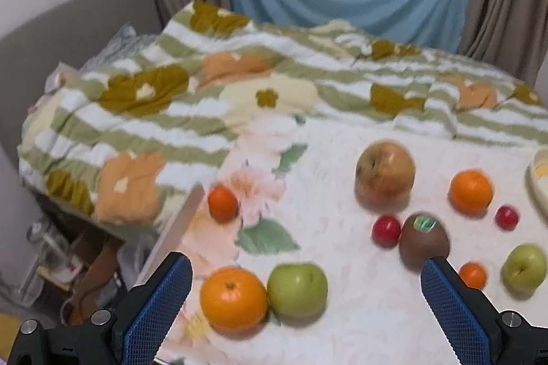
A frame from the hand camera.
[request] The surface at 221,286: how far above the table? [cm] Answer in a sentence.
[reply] Its height is 4.5 cm.
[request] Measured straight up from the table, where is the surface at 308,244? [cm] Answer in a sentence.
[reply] It's 0.0 cm up.
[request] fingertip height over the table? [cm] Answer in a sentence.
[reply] I'd estimate 14.9 cm.
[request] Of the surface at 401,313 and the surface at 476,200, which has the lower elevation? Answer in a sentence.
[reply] The surface at 401,313 is lower.
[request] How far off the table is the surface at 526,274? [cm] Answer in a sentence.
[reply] It's 3.6 cm up.
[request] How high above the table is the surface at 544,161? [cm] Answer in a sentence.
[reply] Its height is 1.6 cm.
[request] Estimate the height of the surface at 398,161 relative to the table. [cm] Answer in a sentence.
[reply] It's 6.2 cm up.
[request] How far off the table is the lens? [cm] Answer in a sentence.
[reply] The camera is at 26.6 cm.
